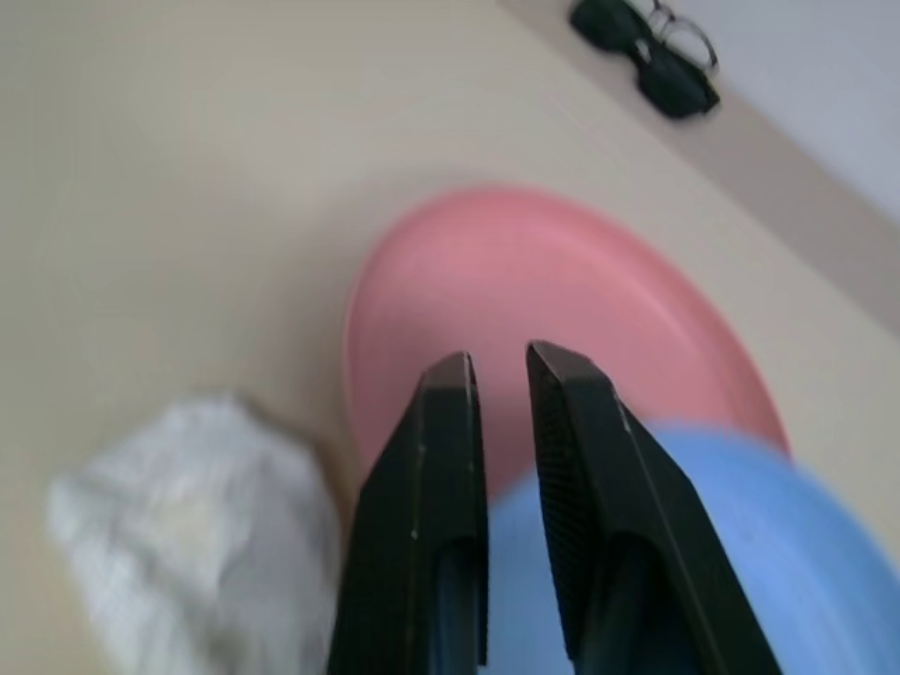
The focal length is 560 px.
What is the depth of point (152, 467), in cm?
14.8
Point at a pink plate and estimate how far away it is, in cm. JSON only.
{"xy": [488, 270], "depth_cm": 23.9}
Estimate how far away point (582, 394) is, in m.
0.07
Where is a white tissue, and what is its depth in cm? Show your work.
Pixel: (198, 533)
Opposite edges: (54, 536), (339, 536)
Apparent span = 339 - 54 = 285 px
True span ~ 7.0 cm
Depth = focal length * true span / apparent span = 560 * 7.0 / 285 = 13.8 cm
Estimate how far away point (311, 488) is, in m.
0.15
